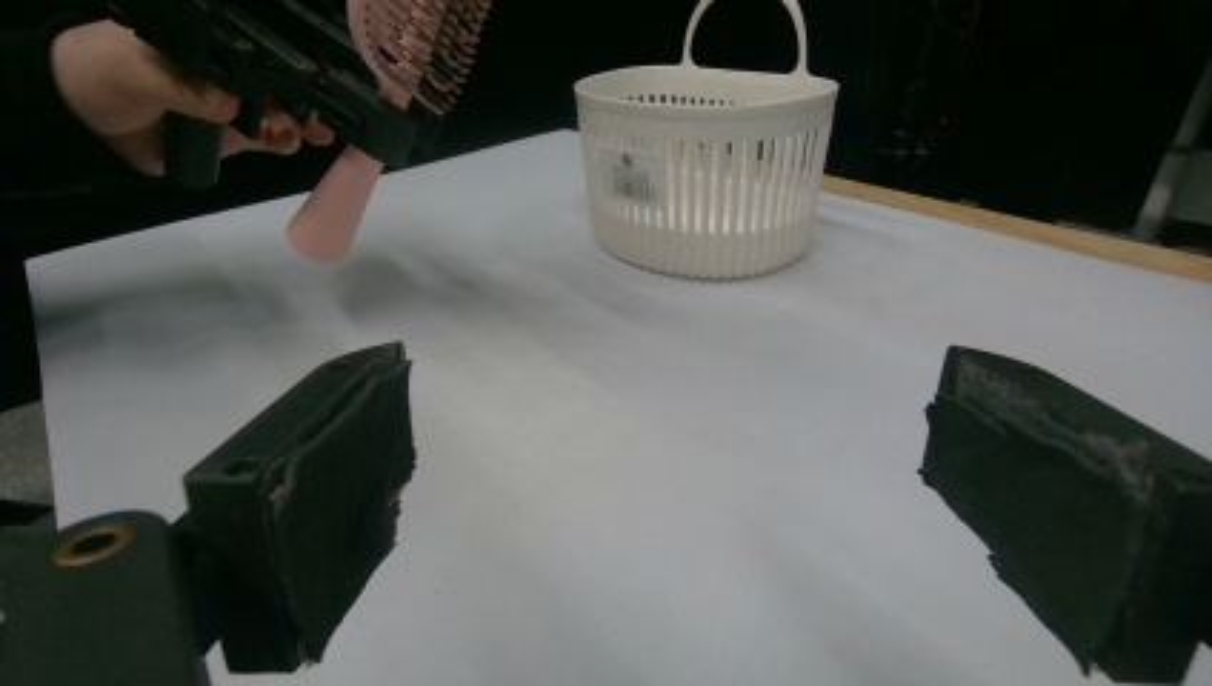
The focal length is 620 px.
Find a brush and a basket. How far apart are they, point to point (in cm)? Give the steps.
Brush: pixel (421, 35), depth ≈ 23.7 cm
Basket: pixel (707, 158), depth ≈ 32.5 cm
Offset in the image plane ≈ 12.6 cm
Depth offset = 32.5 - 23.7 = 8.8 cm
Total distance = √(offset in the image plane² + depth offset²) = √(12.6² + 8.8²) = 15.4 cm
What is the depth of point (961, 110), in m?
1.870
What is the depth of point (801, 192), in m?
0.353
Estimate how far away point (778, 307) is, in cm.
34.0
